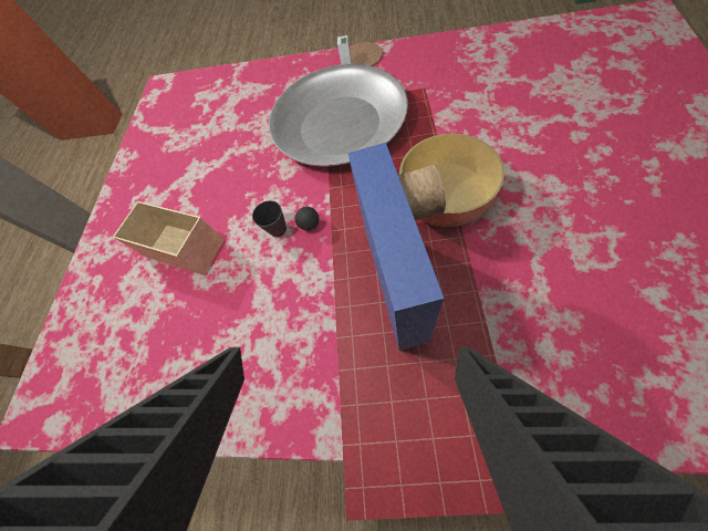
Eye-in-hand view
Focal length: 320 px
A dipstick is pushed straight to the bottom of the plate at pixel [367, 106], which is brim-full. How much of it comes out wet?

Roughly 0.033 meters.

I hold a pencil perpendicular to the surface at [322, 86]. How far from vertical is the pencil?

Roughly 28 deg.

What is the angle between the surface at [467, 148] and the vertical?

Roughly 6 deg.

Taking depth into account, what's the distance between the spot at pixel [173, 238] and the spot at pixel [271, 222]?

Roughly 0.186 meters.

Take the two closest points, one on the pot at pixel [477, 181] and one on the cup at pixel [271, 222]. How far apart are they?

Roughly 0.189 meters.

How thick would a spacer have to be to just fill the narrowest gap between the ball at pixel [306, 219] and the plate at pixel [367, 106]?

Roughly 0.081 meters.

